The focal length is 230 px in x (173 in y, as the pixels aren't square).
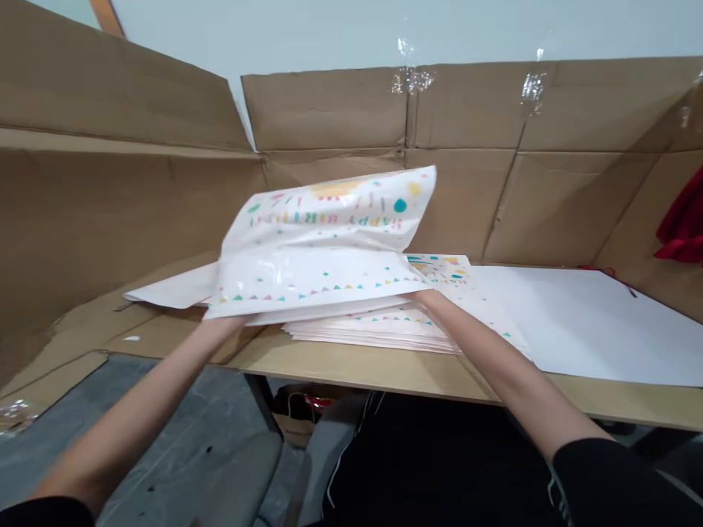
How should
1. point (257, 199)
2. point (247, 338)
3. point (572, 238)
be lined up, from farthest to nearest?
1. point (572, 238)
2. point (257, 199)
3. point (247, 338)

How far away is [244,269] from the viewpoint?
0.406m

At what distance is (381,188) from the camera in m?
0.443

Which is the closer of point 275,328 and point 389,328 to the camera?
point 389,328

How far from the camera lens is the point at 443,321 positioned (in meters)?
0.343

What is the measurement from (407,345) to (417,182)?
39.6cm

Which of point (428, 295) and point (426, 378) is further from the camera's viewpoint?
point (428, 295)

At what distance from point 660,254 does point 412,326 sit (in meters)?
0.621

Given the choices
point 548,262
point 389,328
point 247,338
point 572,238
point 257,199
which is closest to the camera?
point 389,328

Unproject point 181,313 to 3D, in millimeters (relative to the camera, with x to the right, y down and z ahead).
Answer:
(-352, 139, 538)

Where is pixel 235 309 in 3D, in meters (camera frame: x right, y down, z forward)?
(-0.163, 0.087, 0.356)

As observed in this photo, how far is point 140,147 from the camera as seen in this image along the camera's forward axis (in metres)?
0.542

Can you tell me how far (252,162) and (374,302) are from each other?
25.58 inches

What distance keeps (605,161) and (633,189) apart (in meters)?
0.137

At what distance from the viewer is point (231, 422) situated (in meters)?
0.968

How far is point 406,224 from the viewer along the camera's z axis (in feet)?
1.584

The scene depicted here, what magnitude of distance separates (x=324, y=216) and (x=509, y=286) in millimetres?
508

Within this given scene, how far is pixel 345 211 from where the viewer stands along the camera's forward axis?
45.1cm

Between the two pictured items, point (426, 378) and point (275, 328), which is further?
point (275, 328)

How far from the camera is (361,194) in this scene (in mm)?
444

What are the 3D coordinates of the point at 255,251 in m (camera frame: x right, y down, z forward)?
(-0.165, -0.029, 0.434)

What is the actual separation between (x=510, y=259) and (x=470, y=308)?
0.439 metres

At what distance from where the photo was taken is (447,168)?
63.7cm
